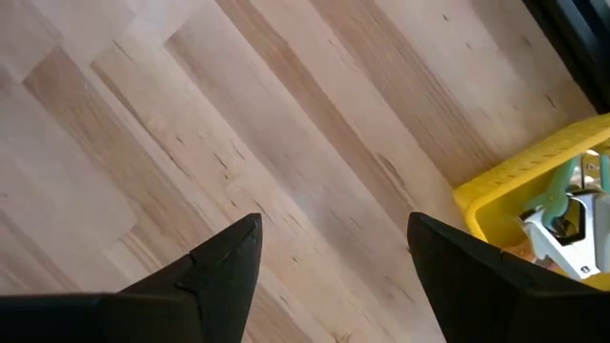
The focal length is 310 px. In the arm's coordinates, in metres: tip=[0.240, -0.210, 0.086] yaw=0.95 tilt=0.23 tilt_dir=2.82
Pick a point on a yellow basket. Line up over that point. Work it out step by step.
Yellow basket: pixel (492, 198)
Spot straight below the gripper: (337, 179)
Error right in the picture ≈ 0.075 m
Error up in the picture ≈ 0.001 m
Picture right, in the arm's axes = (cos(yaw), sin(yaw)) = (cos(0.95), sin(0.95)) = (0.582, 0.813)
Picture up, in the arm's axes = (-sin(yaw), cos(yaw)) = (-0.813, 0.582)
Move = error right · picture right + error up · picture up = 0.075 · (0.582, 0.813) + 0.001 · (-0.813, 0.582) = (0.043, 0.062) m
Goal = tip + move = (0.240, -0.210) + (0.043, 0.062) = (0.283, -0.148) m
Distance to move = √(0.043² + 0.062²) = 0.075 m
Lined up to begin with (within 0.02 m)? 0.075 ≥ 0.02, so no
